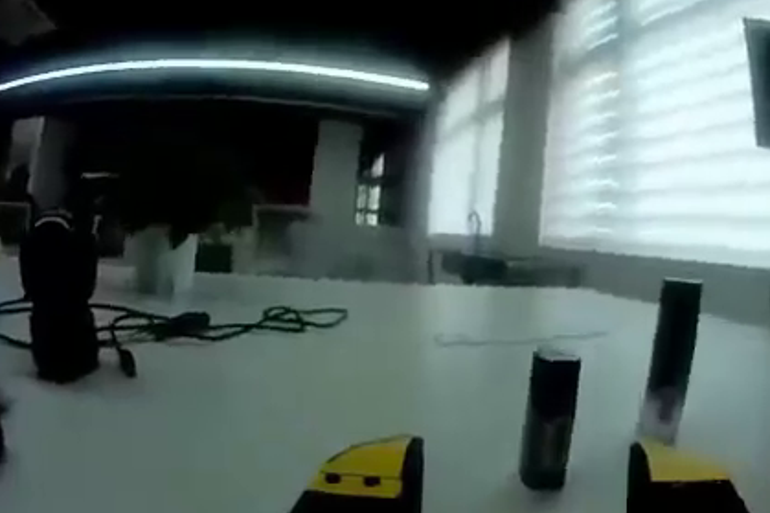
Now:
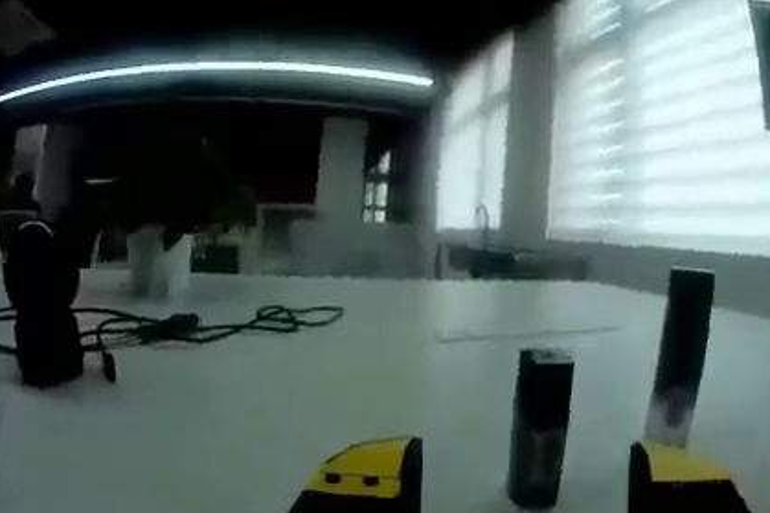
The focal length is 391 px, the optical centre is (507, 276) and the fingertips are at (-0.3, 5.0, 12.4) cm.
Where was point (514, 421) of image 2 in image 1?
[526, 412]
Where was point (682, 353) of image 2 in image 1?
[672, 357]
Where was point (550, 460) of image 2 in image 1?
[559, 446]
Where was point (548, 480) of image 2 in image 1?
[556, 467]
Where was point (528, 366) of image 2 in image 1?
[540, 363]
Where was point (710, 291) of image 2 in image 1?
[698, 300]
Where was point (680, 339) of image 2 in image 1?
[672, 344]
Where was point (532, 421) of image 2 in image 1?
[543, 412]
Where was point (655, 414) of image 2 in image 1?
[648, 411]
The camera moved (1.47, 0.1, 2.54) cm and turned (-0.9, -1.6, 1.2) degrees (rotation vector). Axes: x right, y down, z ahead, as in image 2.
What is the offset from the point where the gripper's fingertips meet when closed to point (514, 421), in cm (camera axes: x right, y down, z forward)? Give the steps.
In image 1: (526, 412)
Lens distortion: small
Without the rotation = (526, 412) rotated by (0.9, 1.6, -1.2) degrees = (540, 405)
Disparity in x = 540 - 514 = 26 px
Pixels from centre = 540 - 507 = 33 px
Depth = (focal length * move right - pixels from centre * move ahead) / disparity = (391 * 1.47 - 33 * 2.54) / 26 = (574.77 - 83.82) / 26 = 490.95 / 26 = 18.9 cm
Right of the camera ≈ 0.3 cm
Down from the camera ≈ 7.3 cm
Offset = (right, down, depth) - fingertips = (0.3, 7.3, 18.9) - (-0.3, 5.0, 12.4) = (0.6, 2.3, 6.5) cm
If I closed now, would that point be between the fingertips? no
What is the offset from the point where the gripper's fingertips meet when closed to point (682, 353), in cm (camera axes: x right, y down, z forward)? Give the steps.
In image 1: (672, 357)
Lens distortion: too large to triangulate
Estimated depth ≈ 22.2 cm
Right of the camera ≈ 10.9 cm
Down from the camera ≈ 4.8 cm
Offset = (right, down, depth) - fingertips = (10.9, 4.8, 22.2) - (-0.3, 5.0, 12.4) = (11.2, -0.2, 9.8) cm
If I closed now, would that point be between the fingertips? no
